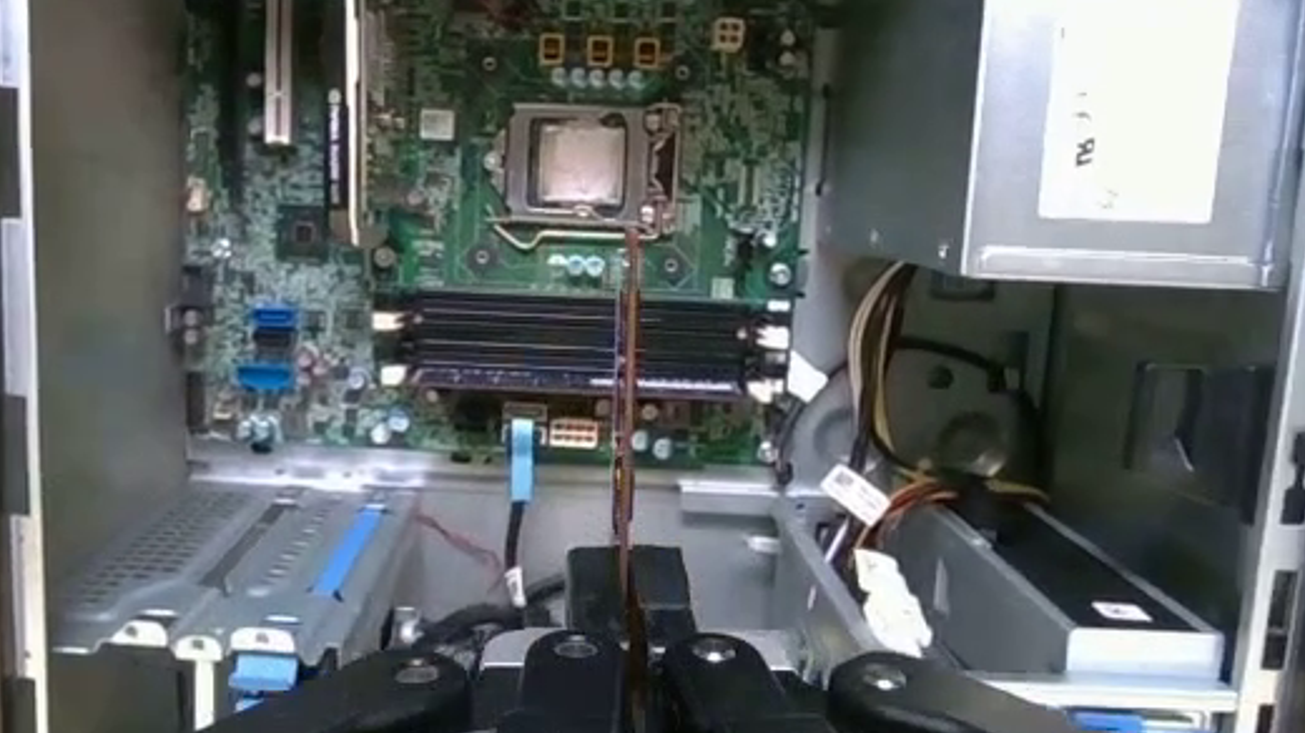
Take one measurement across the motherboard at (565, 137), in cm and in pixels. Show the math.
Actual span ~ 24.2 cm
Endpoints: (187, 117), (804, 151)
Span in the image = sqrt((804 - 187)**2 + (151 - 117)**2) = 618 px
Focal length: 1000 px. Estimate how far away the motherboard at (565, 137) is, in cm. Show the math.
Depth = focal length * actual span / span in the image = 1000 * 24.2 / 618 = 39.2 cm
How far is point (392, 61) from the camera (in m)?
0.354
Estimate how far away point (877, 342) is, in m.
0.392
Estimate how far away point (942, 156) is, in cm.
26.5
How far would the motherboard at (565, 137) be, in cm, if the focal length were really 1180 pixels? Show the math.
Depth = focal length * actual span / span in the image = 1180 * 24.2 / 618 = 46.2 cm
